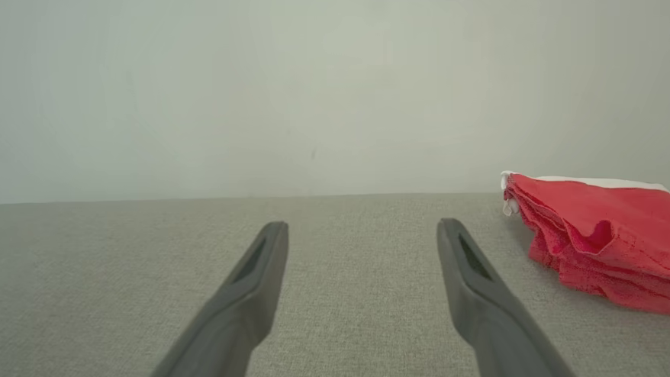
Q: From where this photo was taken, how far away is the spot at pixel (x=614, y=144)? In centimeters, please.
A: 49.5 centimetres.
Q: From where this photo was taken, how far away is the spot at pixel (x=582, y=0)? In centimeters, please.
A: 44.4 centimetres.
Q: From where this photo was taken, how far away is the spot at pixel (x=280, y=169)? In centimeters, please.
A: 62.2 centimetres.
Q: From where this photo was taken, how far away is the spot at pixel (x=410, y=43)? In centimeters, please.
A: 50.9 centimetres.
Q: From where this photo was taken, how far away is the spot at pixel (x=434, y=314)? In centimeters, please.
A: 24.0 centimetres.
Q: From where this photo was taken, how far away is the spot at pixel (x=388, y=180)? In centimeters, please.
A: 59.0 centimetres.
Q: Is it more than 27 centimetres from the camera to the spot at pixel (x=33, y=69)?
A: Yes.
